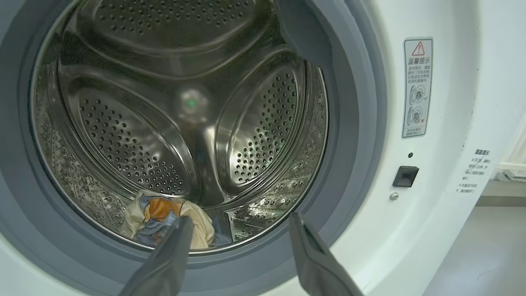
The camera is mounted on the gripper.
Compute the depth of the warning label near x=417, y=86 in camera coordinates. about 0.188m
